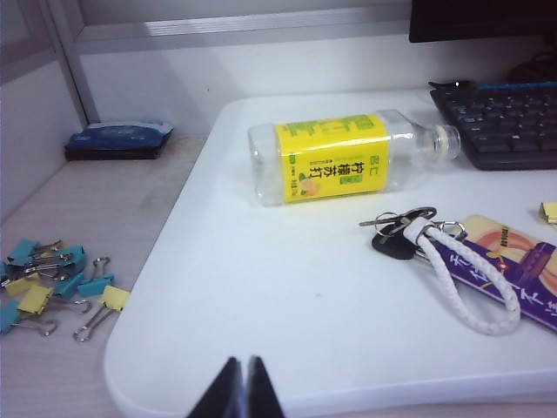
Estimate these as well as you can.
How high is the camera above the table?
approx. 17.8 centimeters
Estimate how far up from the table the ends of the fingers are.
approx. 9.5 centimeters
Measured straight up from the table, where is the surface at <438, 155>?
approx. 2.3 centimeters
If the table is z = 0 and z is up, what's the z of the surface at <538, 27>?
approx. 8.7 centimeters
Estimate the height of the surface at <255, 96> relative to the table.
approx. 0.0 centimeters
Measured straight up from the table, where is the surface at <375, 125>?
approx. 5.8 centimeters
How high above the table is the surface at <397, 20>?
approx. 8.7 centimeters
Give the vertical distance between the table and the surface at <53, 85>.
approx. 4.2 centimeters
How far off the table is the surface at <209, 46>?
approx. 7.0 centimeters
